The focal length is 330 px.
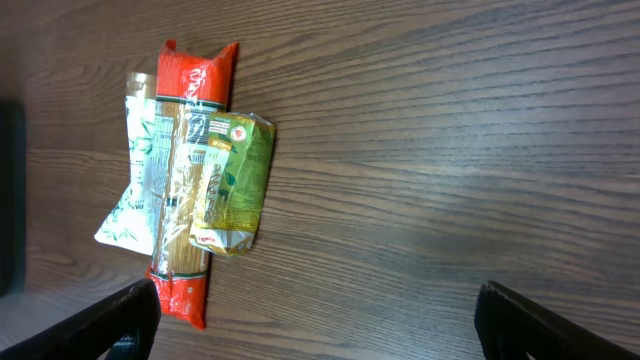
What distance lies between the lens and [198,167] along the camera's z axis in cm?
32.9

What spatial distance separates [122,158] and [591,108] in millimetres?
494

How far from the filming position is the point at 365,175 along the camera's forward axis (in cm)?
28.4

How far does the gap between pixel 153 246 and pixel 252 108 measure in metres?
0.185

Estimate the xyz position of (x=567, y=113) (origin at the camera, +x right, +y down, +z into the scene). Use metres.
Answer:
(0.173, -0.045, 0.221)

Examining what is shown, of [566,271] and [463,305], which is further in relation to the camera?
[463,305]

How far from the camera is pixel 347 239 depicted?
29.2 centimetres

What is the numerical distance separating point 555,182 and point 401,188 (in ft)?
0.351

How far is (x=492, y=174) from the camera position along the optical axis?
0.241m

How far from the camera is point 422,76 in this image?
26.3cm

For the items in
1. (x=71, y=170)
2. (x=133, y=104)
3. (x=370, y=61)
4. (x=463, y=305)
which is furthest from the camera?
(x=71, y=170)

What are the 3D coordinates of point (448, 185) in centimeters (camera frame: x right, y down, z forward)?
(10.4, 0.5, 25.5)

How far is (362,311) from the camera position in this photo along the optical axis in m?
0.286

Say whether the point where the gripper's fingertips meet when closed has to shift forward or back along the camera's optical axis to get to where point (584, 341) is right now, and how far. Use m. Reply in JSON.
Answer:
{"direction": "back", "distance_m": 0.034}

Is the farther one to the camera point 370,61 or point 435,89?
point 370,61

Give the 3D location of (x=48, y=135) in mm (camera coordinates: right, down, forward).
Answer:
(-426, -68, 510)

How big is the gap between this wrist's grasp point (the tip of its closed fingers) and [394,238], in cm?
19.1

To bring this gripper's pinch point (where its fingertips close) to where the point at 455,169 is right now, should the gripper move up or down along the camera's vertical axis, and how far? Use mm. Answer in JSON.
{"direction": "up", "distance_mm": 42}

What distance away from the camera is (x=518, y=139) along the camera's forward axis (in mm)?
234

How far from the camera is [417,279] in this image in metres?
0.265

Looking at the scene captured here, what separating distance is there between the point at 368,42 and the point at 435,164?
121 millimetres

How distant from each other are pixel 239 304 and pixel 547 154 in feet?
1.023

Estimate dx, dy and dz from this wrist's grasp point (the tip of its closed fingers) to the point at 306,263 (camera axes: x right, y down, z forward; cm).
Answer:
(-1.0, 4.6, 21.5)

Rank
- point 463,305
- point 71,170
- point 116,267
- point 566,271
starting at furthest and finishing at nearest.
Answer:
point 71,170 > point 116,267 > point 463,305 > point 566,271

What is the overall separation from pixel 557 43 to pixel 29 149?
0.720 m

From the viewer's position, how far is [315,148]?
305mm

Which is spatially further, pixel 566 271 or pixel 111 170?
pixel 111 170
